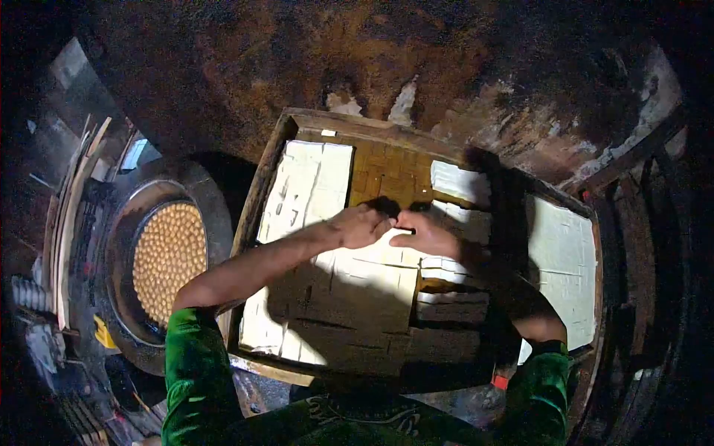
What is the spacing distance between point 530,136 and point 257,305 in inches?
44.96

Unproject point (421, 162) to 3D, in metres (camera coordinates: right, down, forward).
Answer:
(0.162, -0.163, 0.558)

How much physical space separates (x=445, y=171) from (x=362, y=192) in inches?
8.38

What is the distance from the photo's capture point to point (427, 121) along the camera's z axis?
819 millimetres

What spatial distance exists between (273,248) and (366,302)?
0.21m

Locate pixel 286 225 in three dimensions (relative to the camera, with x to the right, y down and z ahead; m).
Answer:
(-0.149, -0.001, 0.458)

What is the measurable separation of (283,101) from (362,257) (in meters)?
0.71

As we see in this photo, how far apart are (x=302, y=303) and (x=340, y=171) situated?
0.29 m

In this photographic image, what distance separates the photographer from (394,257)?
0.46m

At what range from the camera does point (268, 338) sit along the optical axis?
391 millimetres

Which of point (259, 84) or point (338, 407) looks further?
point (259, 84)

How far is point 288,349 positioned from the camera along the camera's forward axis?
0.39 meters

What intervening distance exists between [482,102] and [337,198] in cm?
64.6

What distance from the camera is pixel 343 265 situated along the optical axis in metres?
0.45

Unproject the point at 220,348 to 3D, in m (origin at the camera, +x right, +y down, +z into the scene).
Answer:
(-0.179, 0.159, 0.225)

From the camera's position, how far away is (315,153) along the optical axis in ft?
1.69

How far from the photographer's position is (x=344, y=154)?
51.5 centimetres

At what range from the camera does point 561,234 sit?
549 mm

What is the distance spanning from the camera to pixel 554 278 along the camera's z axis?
50.8 cm
